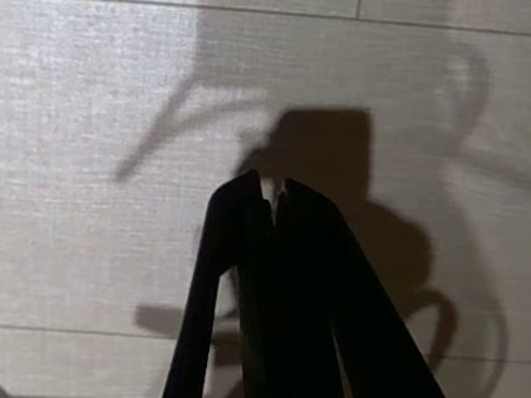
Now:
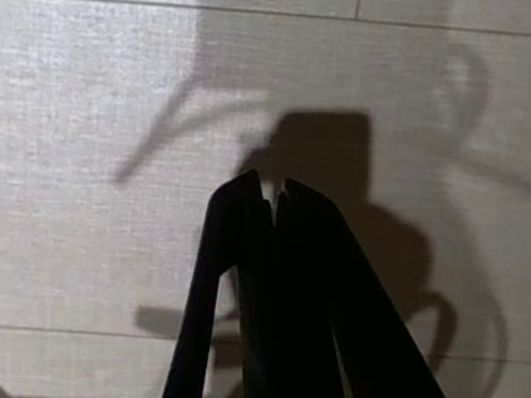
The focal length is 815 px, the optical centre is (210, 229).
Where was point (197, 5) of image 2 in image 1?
[198, 4]
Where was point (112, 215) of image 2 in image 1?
[112, 214]
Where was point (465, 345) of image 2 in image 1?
[464, 345]
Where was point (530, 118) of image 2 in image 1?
out of view
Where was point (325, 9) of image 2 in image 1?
[326, 8]
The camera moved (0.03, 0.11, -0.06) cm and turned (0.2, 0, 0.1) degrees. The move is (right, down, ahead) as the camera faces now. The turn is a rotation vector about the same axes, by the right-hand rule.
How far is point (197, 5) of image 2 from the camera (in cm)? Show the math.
In image 1: (198, 4)
Lens distortion: small
Without the rotation = (198, 4) rotated by (-0.2, 0, -0.1) degrees = (198, 7)
Disparity in y = 7 - 5 = 2 px, too small to triangulate
Estimated depth ≈ 42.8 cm
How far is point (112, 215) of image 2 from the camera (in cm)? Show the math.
In image 1: (112, 214)
Lens distortion: small
Without the rotation = (112, 214) rotated by (-0.2, 0, -0.1) degrees = (112, 217)
Disparity in y = 217 - 215 = 2 px, too small to triangulate
Estimated depth ≈ 46.9 cm
